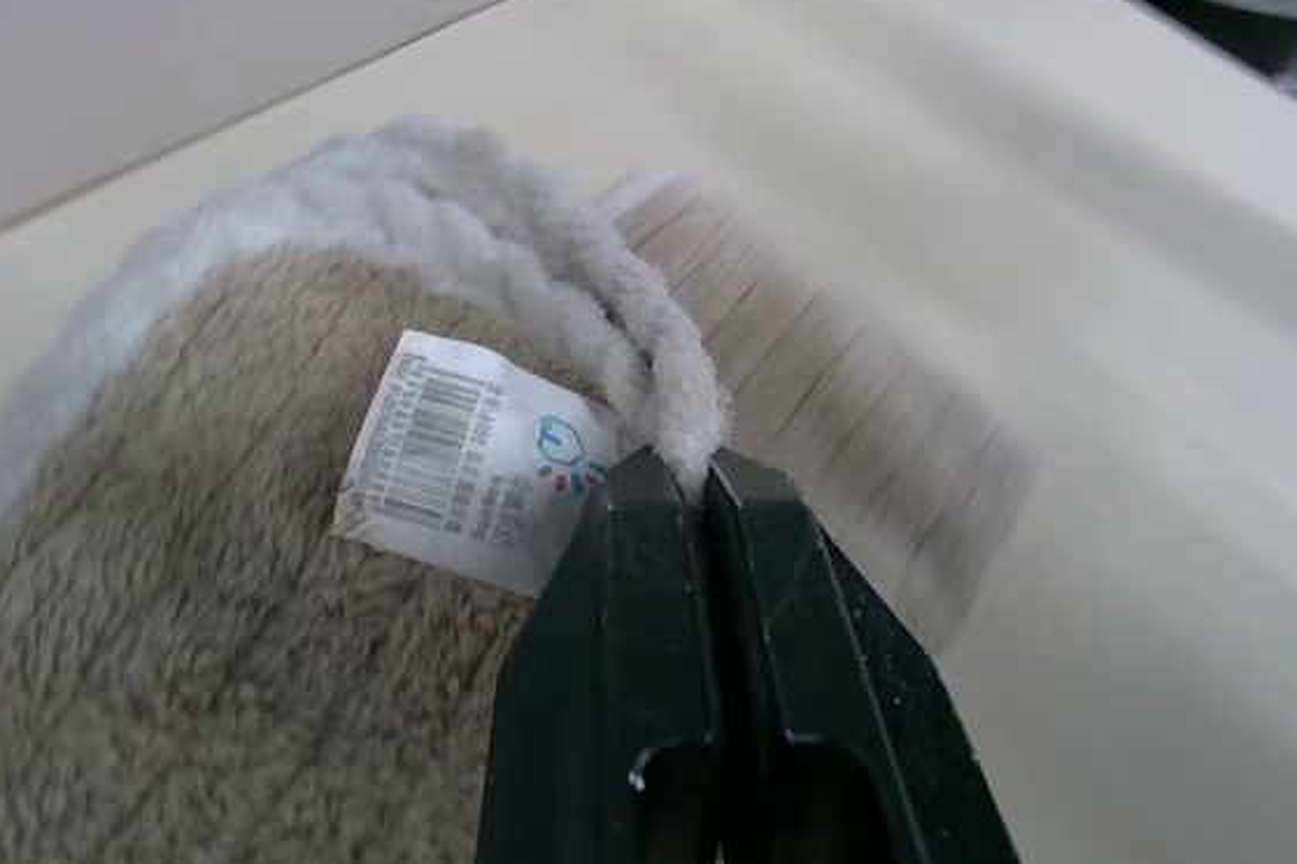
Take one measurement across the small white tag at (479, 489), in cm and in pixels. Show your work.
True size ~ 2.5 cm
Endpoints: (451, 570), (522, 368)
Size in the image = sqrt((522 - 451)**2 + (570 - 368)**2) = 214 px
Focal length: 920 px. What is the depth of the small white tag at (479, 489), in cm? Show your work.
Distance from the camera = focal length * true size / size in the image = 920 * 2.5 / 214 = 10.7 cm
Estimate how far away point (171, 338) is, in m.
0.12
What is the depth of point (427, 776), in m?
0.10
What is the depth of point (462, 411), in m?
0.10
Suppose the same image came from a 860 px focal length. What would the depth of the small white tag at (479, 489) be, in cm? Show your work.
Distance from the camera = focal length * true size / size in the image = 860 * 2.5 / 214 = 10.0 cm
